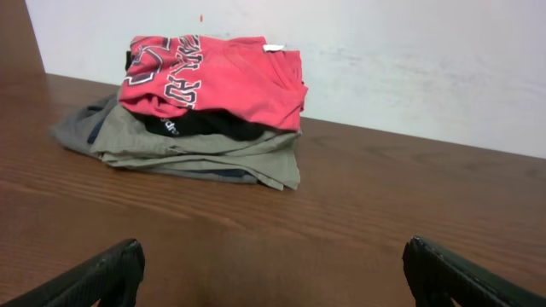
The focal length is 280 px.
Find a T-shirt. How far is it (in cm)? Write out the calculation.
Location: (198, 72)
Edge pixels: (128, 69), (305, 86)
Apparent span = √((305 - 128)² + (86 - 69)²) = 178 px
Physical span ≈ 23.0 cm
Distance = focal length · physical span / apparent span = 280 · 23.0 / 178 = 36.2 cm
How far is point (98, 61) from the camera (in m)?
0.605
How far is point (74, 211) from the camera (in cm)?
30.5
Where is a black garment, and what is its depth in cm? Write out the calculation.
Location: (206, 122)
Edge pixels: (138, 119), (271, 127)
Apparent span = √((271 - 138)² + (127 - 119)²) = 133 px
Physical span ≈ 17.3 cm
Distance = focal length · physical span / apparent span = 280 · 17.3 / 133 = 36.4 cm
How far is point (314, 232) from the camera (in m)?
0.336
